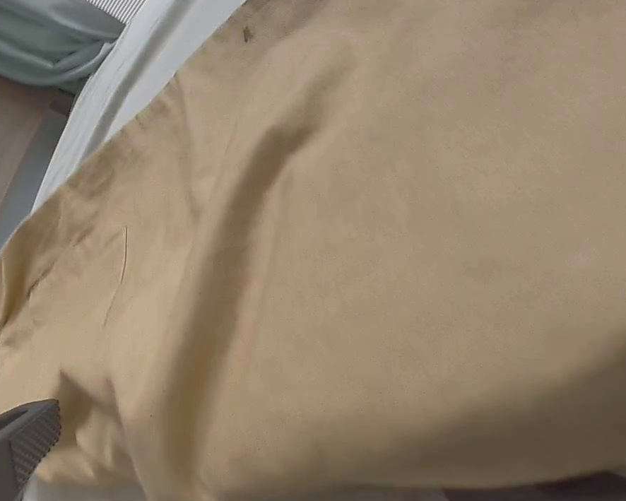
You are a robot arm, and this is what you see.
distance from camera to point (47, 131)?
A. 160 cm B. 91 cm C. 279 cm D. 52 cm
B
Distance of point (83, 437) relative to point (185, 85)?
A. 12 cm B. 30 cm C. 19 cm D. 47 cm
C
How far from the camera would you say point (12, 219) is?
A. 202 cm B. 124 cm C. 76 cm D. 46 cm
C
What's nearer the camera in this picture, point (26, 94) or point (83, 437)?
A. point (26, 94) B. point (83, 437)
B
